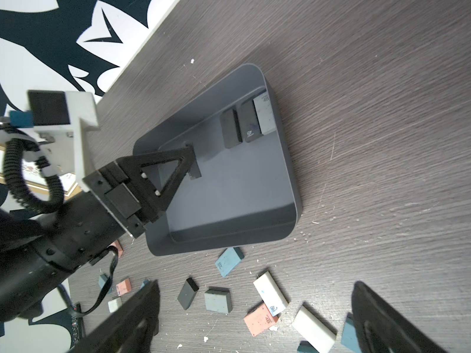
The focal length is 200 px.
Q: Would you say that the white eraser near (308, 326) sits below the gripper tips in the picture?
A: yes
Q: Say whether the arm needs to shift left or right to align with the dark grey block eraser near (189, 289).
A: left
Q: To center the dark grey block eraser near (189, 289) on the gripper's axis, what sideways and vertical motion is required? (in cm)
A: left: 11.9 / down: 21.7
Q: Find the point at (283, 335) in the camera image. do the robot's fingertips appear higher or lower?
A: higher
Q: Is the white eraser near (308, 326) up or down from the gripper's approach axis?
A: down
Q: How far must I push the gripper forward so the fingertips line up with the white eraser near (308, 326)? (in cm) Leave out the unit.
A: 7.0
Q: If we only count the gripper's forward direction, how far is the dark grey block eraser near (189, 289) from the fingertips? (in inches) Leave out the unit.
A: 6.1
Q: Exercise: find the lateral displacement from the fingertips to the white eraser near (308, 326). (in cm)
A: right: 5.6
